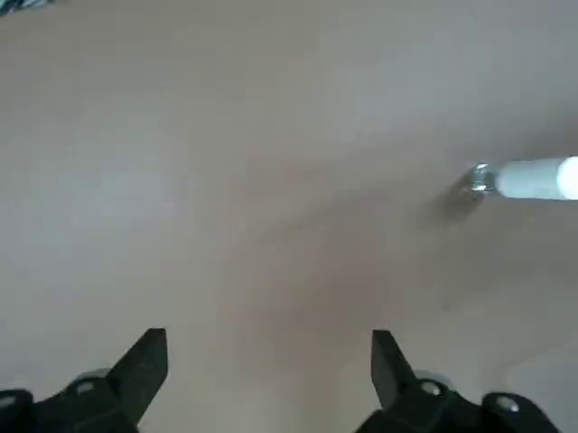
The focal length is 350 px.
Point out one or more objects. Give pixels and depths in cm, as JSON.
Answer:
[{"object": "bottle", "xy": [478, 179], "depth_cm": 64.8}]

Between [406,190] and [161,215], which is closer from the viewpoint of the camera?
[161,215]

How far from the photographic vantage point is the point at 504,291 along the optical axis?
2.258 ft

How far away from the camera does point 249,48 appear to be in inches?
22.00

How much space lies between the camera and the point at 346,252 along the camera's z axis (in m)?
0.619

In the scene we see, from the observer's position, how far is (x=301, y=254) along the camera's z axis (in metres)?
0.604

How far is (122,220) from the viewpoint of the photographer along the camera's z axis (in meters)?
0.545

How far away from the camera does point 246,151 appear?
0.571m

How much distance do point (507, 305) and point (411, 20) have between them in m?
0.570

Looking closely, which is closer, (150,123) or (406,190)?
(150,123)

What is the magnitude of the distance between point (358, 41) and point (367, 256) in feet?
1.215

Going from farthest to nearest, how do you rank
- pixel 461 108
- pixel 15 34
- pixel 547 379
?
1. pixel 547 379
2. pixel 461 108
3. pixel 15 34

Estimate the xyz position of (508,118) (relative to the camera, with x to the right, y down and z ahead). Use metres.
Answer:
(0.413, -0.195, 0.658)

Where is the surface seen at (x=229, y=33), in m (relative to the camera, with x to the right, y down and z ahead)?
(-0.096, -0.298, 0.551)

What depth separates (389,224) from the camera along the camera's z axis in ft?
2.065

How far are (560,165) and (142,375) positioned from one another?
580 millimetres

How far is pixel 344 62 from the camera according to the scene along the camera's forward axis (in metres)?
0.590

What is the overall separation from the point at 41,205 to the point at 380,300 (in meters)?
0.577
